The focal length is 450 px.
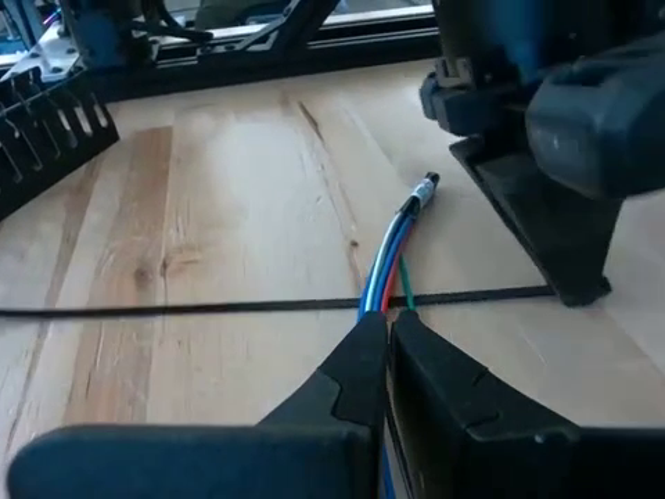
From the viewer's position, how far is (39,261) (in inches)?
8.70

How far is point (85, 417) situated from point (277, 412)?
128 mm

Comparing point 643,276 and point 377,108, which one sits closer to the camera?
point 643,276

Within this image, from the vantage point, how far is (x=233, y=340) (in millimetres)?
177

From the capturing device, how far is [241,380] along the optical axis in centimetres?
16.3

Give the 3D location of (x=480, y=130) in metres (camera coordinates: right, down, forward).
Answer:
(0.049, -0.039, 0.148)

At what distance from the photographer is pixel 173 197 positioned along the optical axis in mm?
255

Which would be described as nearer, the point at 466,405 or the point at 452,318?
the point at 466,405

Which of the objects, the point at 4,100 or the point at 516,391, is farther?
the point at 4,100

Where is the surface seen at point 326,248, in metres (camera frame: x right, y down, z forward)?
(-0.003, 0.000, 0.214)

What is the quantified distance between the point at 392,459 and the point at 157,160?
9.28 inches

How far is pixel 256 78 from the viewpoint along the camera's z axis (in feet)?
1.242

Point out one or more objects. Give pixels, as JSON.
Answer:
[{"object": "thin black tie", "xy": [172, 309]}, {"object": "cables", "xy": [389, 264]}]

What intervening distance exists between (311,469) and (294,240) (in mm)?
188

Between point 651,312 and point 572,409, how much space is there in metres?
0.061

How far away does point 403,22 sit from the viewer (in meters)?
0.418

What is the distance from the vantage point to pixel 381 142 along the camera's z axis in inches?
11.45

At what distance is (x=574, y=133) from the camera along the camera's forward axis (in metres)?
0.087
